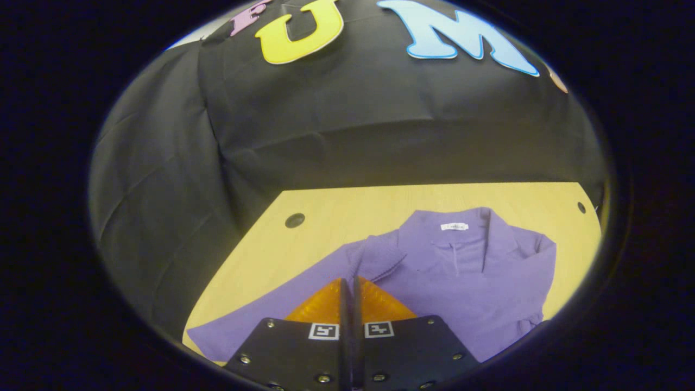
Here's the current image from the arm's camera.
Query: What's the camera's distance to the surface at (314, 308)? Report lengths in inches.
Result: approximately 3.5 inches
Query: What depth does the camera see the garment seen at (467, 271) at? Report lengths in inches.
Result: approximately 7.7 inches
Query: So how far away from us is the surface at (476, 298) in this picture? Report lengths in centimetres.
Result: approximately 14.5 centimetres
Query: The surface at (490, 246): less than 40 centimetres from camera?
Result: yep
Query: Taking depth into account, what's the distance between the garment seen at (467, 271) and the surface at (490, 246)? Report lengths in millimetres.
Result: approximately 64 millimetres
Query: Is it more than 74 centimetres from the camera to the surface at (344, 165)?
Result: nope
